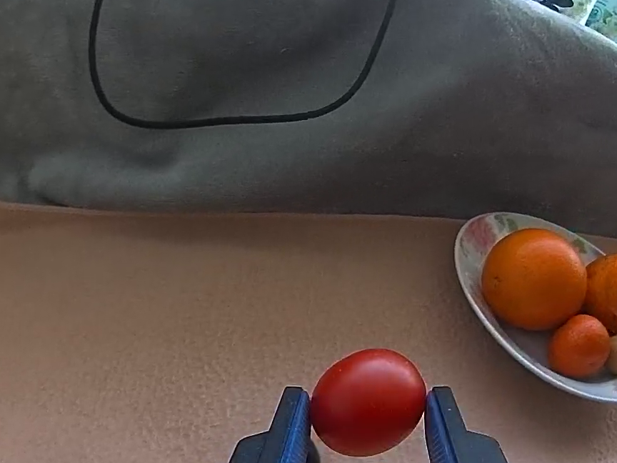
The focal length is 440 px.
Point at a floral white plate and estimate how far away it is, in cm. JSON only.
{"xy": [481, 232], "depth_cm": 31.4}
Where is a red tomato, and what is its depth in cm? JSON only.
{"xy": [366, 403], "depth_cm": 11.0}
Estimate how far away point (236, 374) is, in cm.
20.6
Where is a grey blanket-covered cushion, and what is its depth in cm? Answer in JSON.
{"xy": [489, 103], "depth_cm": 25.3}
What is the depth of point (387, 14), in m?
0.21
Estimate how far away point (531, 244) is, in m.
0.25
